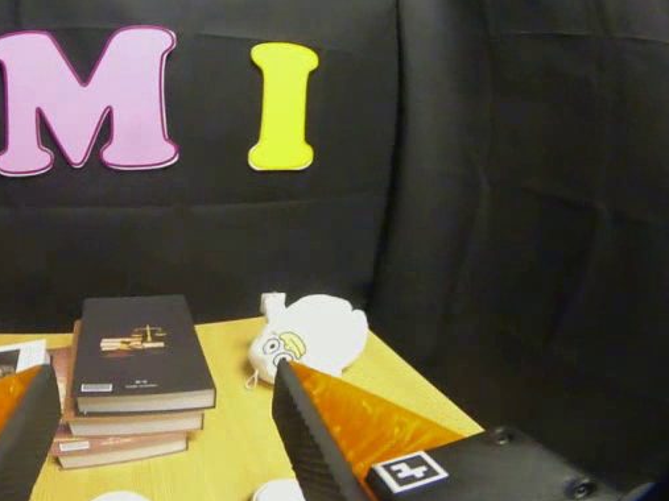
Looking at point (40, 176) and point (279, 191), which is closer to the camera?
point (40, 176)

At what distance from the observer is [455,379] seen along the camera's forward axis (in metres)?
1.141

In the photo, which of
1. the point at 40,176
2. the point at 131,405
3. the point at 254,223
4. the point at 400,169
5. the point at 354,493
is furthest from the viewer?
the point at 400,169

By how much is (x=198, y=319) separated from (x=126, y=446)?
1.871 ft

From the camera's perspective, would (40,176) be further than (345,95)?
No

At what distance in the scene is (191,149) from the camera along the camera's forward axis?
2.775 ft

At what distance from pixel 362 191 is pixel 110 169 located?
2.088 ft

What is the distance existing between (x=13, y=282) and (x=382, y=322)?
1005mm

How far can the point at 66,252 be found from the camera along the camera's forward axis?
0.767m

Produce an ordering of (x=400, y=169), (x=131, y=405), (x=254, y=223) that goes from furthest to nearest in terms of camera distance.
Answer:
1. (x=400, y=169)
2. (x=254, y=223)
3. (x=131, y=405)

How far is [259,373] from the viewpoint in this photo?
2.175 feet

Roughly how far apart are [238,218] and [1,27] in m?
0.704

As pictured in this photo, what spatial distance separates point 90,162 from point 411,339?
1004 millimetres

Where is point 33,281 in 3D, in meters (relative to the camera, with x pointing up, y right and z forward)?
(-0.095, -0.613, 0.745)

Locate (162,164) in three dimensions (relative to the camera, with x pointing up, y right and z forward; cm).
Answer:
(20.4, -34.8, 82.2)

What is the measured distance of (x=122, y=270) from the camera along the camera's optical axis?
847 mm

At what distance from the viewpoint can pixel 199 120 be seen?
833 mm

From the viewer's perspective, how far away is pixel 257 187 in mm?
962

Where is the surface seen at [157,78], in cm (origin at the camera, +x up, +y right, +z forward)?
(39.9, -33.8, 75.1)

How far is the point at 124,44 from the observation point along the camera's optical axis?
687 millimetres

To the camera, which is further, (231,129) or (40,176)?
(231,129)

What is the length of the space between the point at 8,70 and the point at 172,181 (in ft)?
1.431

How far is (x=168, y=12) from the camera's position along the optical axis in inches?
28.02
